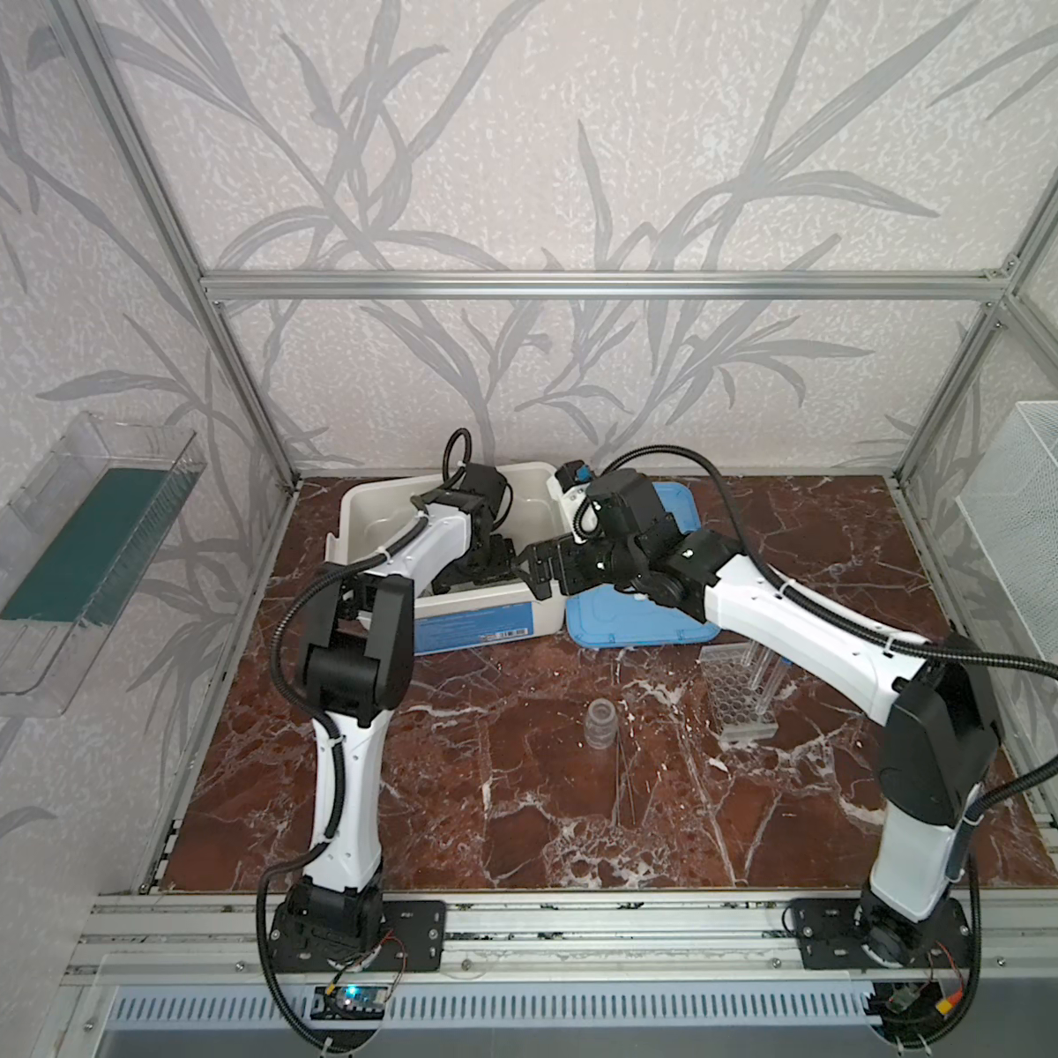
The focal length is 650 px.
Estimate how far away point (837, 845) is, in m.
0.822
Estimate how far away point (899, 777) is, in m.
0.501
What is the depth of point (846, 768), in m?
0.885
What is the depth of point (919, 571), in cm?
110.0
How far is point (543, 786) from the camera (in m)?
0.870
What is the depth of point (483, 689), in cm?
95.8
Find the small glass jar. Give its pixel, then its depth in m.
(600, 725), 0.848 m
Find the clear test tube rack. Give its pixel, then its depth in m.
(744, 682), 0.938 m
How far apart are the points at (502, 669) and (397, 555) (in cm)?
38.7
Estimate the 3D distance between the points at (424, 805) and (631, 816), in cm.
27.1
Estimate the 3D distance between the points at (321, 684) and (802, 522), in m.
0.887
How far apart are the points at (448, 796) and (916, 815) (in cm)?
57.0
